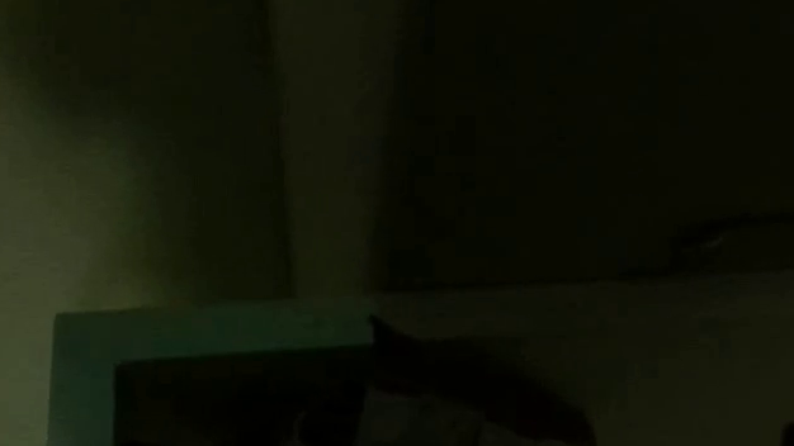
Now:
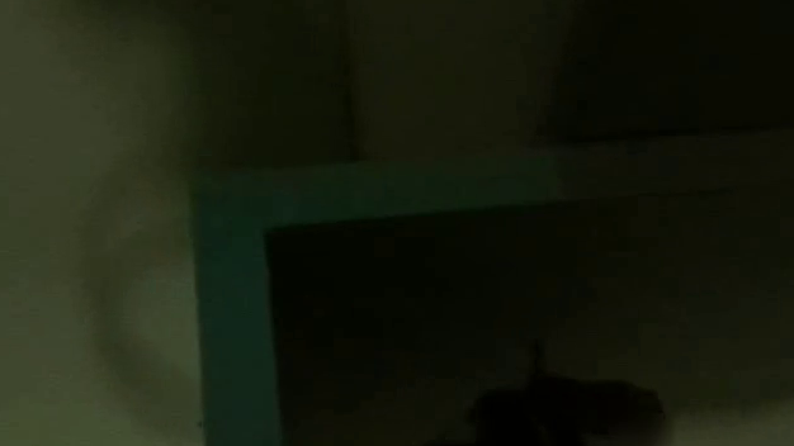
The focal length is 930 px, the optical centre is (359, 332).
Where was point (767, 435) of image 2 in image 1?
out of view
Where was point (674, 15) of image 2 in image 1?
[456, 194]
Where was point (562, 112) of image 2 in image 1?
[379, 264]
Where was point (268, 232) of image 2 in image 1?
[118, 365]
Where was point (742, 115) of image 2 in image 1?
[540, 269]
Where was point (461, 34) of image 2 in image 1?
[275, 205]
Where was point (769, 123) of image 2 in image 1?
[565, 276]
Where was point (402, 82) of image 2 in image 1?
[231, 241]
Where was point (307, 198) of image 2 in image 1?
[153, 335]
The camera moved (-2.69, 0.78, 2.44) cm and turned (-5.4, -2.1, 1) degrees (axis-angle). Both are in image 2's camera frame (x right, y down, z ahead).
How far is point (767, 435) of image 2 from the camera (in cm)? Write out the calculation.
Match in image 1: out of view, so can't triangulate
Depth ≈ 36.2 cm
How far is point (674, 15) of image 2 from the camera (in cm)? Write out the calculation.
Match in image 1: (456, 194)
Lens distortion: small
Corrected for the turn = (456, 194) rotated by (5.4, 2.1, -1) degrees = (490, 100)
Parallax in x = 490 − 674 = -184 px
Pixels from centre = 490 − 359 = 131 px
Depth = (focal length × move right − pixels from centre × move ahead) ÷ parallax = (930 × (-2.69) − 131 × 2.44) ÷ (-184) = (-2501.7 − 319.64) ÷ (-184) = -2821.34 ÷ (-184) = 15.3 cm
